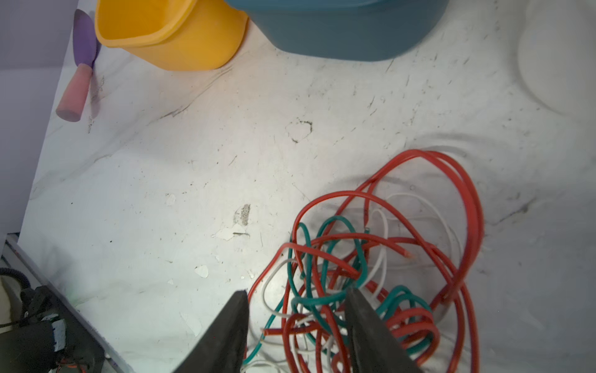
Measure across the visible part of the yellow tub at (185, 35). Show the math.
Actual size ≈ 14.8 cm
Edges: (96, 35), (243, 35)
Size in the image = 243 - 96 = 147 px
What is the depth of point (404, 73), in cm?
14.8
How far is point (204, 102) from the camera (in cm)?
23.0
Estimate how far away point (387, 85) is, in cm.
15.2
